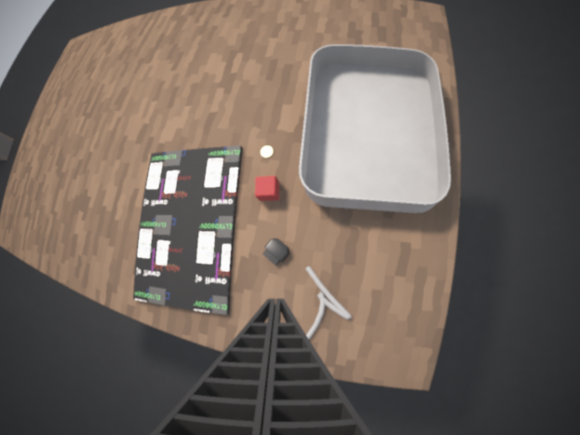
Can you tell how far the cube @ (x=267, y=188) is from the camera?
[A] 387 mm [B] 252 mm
[A]
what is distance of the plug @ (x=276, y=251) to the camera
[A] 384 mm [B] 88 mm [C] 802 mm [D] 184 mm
[A]
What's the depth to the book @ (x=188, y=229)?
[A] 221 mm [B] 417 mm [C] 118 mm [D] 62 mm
[B]
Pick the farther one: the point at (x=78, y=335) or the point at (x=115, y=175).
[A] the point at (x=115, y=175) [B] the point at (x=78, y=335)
[B]
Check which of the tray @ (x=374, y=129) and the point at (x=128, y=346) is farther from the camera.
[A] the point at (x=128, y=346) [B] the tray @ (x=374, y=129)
[A]
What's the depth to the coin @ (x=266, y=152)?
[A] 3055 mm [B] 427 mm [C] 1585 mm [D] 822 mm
[B]
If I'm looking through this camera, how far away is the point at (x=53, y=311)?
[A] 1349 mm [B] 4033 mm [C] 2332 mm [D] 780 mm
[A]
